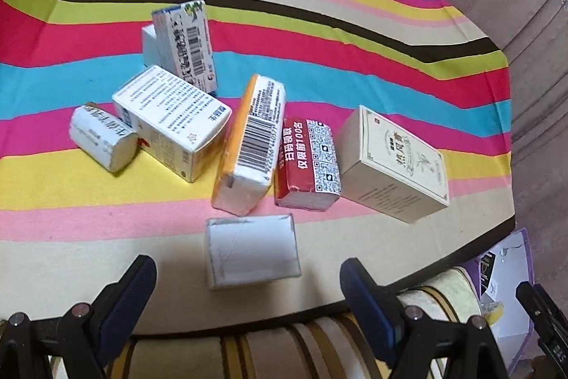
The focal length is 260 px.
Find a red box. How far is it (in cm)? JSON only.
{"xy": [308, 160], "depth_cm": 15.3}
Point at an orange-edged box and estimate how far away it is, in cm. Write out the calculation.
Pixel: (250, 144)
Edges: (227, 139), (278, 153)
Apparent size = √((278 - 227)² + (153 - 139)²) = 53 px
Real size ≈ 2.6 cm
Distance = focal length × real size / apparent size = 260 × 2.6 / 53 = 12.8 cm
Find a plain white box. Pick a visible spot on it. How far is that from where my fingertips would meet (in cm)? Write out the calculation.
Where the fingertips would meet: pixel (248, 256), depth ≈ 13.1 cm
Plain white box: pixel (250, 250), depth ≈ 11.3 cm
Ahead = object depth - fingertip depth = 11.3 - 13.1 = -1.8 cm
Right of the fingertips ≈ 0.1 cm
Down from the fingertips ≈ -0.8 cm
Distance = √(ahead² + right² + down²) = √((-1.8)² + 0.1² + (-0.8)²) = 2.0 cm
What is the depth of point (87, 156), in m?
0.148
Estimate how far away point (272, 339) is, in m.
0.128
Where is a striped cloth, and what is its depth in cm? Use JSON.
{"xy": [36, 194], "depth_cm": 12.8}
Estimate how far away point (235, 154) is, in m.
0.117
